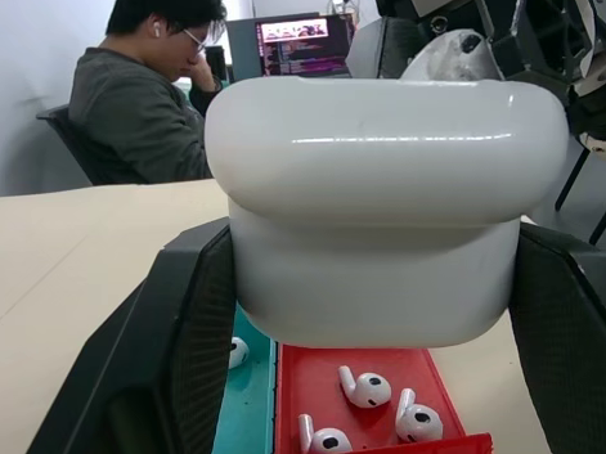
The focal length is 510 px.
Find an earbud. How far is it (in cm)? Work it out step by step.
Location: (369, 391)
Edge pixels: (341, 383), (390, 396)
Apparent size = sqrt((390 - 341)^2 + (396 - 383)^2) = 51 px
Physical size ≈ 2.6 cm
Distance = focal length * physical size / apparent size = 510 * 2.6 / 51 = 26.0 cm
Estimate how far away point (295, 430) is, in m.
0.232
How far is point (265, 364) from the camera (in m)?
0.279
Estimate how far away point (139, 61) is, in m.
1.022
